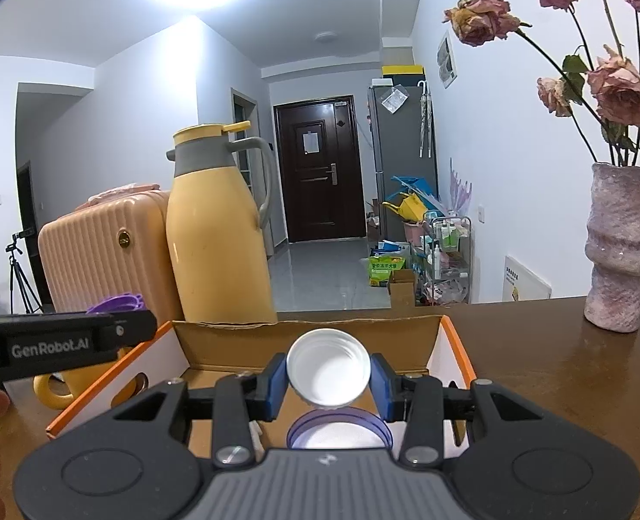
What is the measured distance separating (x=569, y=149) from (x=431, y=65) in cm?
203.6

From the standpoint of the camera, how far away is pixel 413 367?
12.99 inches

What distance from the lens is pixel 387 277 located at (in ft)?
8.34

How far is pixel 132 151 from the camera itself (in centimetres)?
259.0

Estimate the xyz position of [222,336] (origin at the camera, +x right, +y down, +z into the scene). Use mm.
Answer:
(-116, 90, 363)

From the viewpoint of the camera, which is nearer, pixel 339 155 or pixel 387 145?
pixel 387 145

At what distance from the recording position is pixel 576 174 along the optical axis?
68.5 cm

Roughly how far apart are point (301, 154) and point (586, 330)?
456.9cm

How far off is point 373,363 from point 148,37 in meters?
3.58

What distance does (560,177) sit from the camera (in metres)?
0.78

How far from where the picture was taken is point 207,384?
35.0 centimetres

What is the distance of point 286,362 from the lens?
13.0cm

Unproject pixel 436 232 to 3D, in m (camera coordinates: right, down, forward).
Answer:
(0.701, -0.171, 1.845)

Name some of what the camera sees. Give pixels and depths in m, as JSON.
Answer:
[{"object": "tabletop", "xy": [544, 384], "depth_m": 0.266}, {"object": "white cap", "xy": [328, 367], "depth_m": 0.139}, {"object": "cardboard box", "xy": [451, 341], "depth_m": 0.264}, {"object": "round purple-rimmed lid", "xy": [339, 433], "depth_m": 0.182}]

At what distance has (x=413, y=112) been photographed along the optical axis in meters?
2.61

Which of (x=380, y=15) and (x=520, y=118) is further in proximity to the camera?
(x=380, y=15)

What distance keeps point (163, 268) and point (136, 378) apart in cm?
18.0

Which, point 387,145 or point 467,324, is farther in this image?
point 387,145
